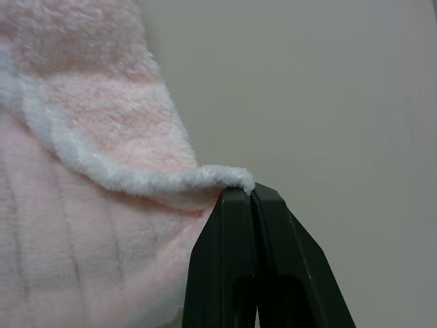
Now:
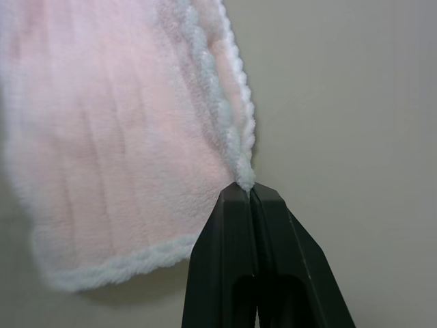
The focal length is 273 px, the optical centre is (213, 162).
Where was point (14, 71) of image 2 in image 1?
out of view
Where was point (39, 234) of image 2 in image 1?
out of view
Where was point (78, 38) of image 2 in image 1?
out of view
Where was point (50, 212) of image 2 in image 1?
out of view
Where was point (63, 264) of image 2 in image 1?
out of view
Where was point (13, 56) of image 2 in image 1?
out of view
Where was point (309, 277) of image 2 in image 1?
on the gripper
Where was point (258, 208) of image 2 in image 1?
on the gripper
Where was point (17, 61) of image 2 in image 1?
out of view
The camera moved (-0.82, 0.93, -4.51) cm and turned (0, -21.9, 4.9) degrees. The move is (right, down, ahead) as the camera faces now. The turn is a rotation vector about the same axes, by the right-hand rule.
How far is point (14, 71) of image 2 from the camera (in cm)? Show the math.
Same point in image 1: out of view, so can't triangulate
Estimated depth ≈ 13.1 cm
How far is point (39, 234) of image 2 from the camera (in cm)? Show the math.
Same point in image 1: out of view, so can't triangulate
Estimated depth ≈ 10.5 cm
